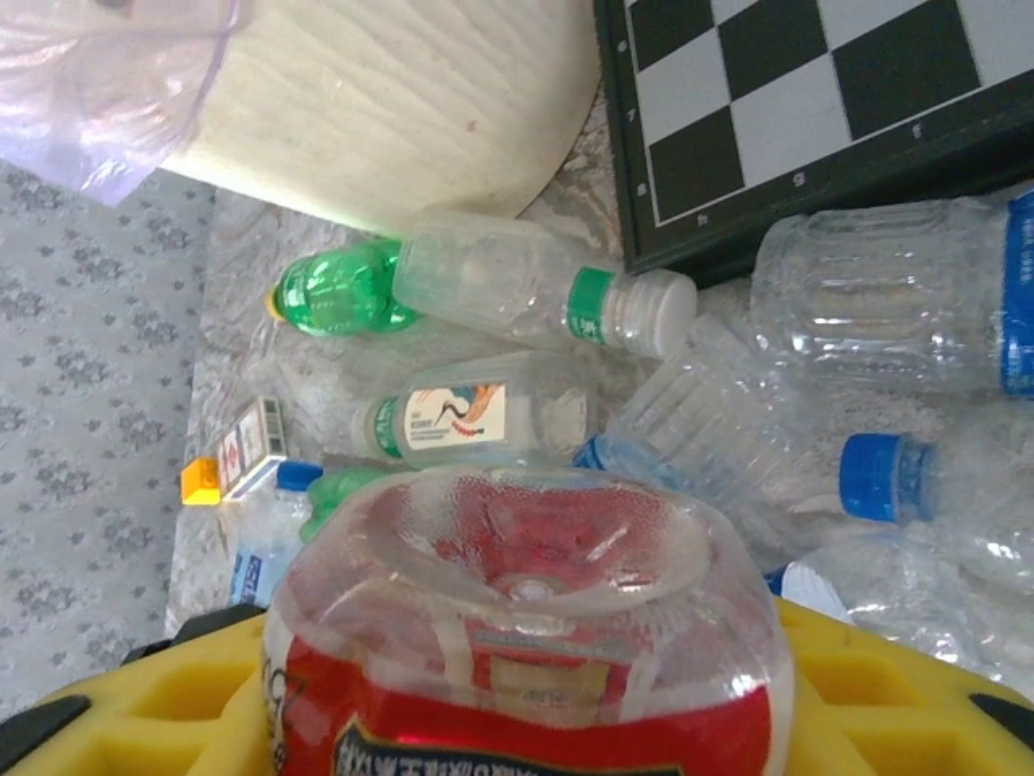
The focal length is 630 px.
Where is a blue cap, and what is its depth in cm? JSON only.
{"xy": [866, 459], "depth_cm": 20.9}
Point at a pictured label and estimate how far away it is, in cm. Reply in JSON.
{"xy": [461, 413], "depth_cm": 31.1}
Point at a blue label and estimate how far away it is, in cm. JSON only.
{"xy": [587, 451], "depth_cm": 26.4}
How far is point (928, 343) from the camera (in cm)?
18.7
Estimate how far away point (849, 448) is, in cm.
21.5
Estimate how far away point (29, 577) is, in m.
0.60
